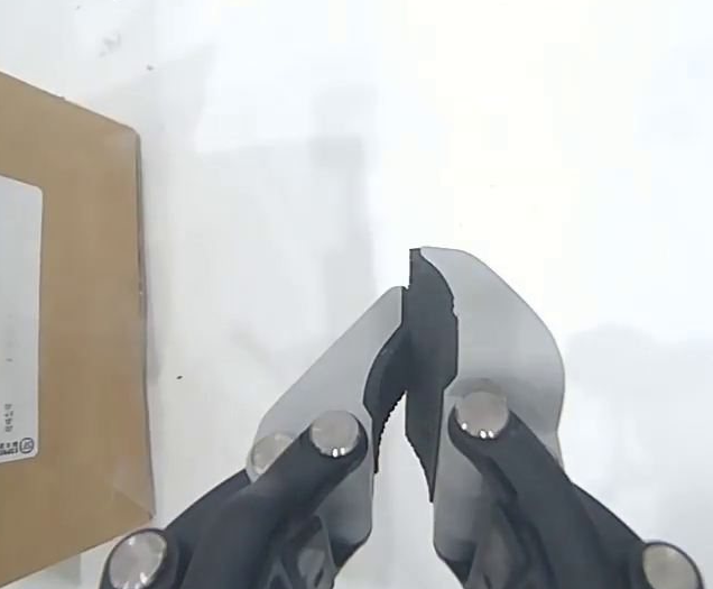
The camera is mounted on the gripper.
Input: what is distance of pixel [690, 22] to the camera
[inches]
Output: Its depth is about 8 inches.
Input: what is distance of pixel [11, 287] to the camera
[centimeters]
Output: The camera is 26 centimeters from pixel [11, 287].
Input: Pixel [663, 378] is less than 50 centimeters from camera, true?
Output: Yes
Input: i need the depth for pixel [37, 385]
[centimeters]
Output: It's roughly 27 centimeters from the lens.
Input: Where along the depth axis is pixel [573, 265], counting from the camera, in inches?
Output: 9 inches.
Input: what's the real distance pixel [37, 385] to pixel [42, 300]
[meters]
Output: Roughly 0.04 meters in a straight line.
